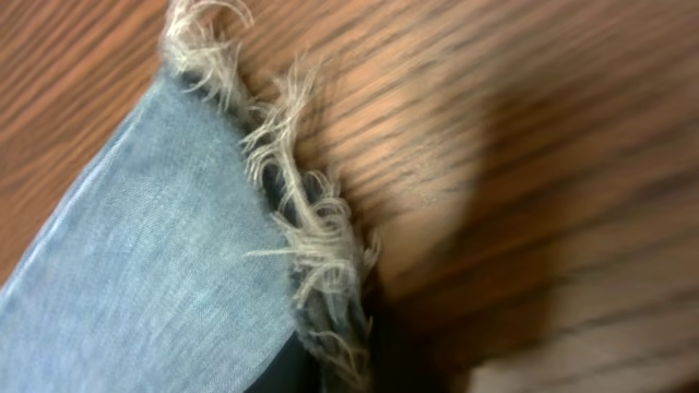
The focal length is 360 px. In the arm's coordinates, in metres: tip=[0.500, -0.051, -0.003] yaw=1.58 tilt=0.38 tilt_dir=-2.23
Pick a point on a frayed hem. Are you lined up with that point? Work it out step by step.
Frayed hem: pixel (311, 236)
Spot straight below the gripper: (345, 325)
Error right in the image ~ -0.011 m
Error up in the image ~ 0.022 m
Image right, in the arm's axes = (cos(yaw), sin(yaw)) = (cos(1.58), sin(1.58)) = (-0.009, 1.000)
Image up, in the arm's axes = (-sin(yaw), cos(yaw)) = (-1.000, -0.009)
Move = error right * image right + error up * image up = -0.011 * (-0.009, 1.000) + 0.022 * (-1.000, -0.009) = (-0.022, -0.011) m
New position = tip + move = (0.500, -0.051) + (-0.022, -0.011) = (0.478, -0.062) m
Distance to move = sqrt((-0.022)**2 + (-0.011)**2) = 0.025 m
Lined up (within 0.02 m)? 0.025 >= 0.02, so no
